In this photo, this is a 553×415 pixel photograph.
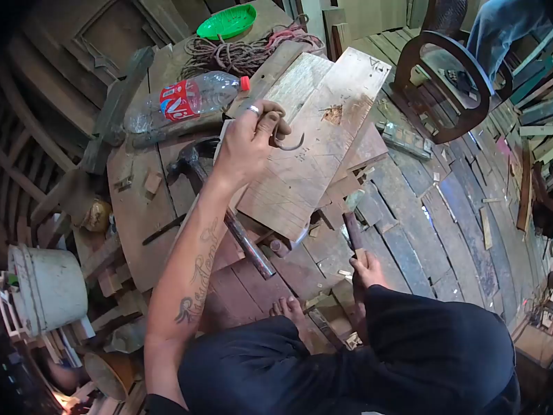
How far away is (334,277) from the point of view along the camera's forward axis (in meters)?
1.02

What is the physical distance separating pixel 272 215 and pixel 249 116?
172mm

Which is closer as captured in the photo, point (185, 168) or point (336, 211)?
point (185, 168)

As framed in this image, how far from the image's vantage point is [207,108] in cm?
43.1

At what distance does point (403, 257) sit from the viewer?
0.96 metres

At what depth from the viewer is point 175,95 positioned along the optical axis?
0.36 metres

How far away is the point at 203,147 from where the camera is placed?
0.42m

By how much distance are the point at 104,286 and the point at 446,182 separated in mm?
1719

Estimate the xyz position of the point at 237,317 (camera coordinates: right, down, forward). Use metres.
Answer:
(-0.227, 0.611, 1.065)

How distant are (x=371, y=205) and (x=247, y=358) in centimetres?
97.6

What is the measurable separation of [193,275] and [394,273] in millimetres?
1064

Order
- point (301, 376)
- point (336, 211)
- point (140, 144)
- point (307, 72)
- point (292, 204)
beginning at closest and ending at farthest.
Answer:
point (301, 376), point (292, 204), point (307, 72), point (140, 144), point (336, 211)

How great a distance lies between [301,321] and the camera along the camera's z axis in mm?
515

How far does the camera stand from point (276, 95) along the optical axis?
15.65 inches

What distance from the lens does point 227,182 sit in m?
0.27

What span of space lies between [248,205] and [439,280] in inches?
46.82

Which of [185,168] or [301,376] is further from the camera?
[185,168]

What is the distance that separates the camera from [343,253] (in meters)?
1.03

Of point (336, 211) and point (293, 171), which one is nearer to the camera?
point (293, 171)

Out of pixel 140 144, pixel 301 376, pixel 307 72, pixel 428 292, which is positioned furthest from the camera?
pixel 428 292

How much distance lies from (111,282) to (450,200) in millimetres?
1661

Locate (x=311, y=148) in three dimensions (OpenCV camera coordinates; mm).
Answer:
(61, -105, 369)

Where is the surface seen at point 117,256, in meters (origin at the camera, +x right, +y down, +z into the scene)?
(-0.494, 0.144, 0.507)
